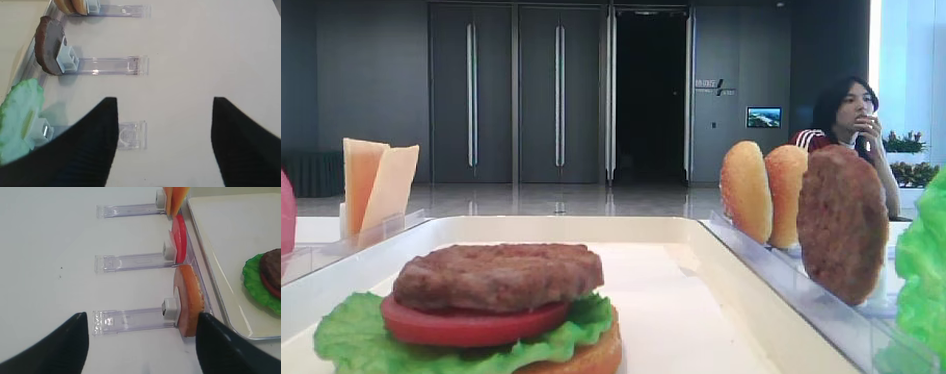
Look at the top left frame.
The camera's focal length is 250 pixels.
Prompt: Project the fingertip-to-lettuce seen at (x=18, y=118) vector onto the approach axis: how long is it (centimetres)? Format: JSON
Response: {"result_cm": 13.7}

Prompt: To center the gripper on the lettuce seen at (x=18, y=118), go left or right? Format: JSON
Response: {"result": "left"}

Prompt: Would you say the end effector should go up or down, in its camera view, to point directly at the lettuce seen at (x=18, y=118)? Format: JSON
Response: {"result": "down"}

